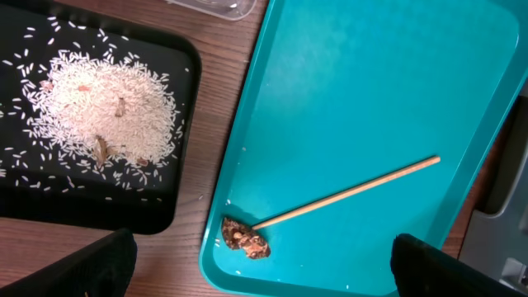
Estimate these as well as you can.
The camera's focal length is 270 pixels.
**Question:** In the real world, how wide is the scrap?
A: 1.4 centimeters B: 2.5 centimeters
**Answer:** B

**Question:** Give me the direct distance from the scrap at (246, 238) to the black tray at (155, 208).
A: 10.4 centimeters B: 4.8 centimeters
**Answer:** A

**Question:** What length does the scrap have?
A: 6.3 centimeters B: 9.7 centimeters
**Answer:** A

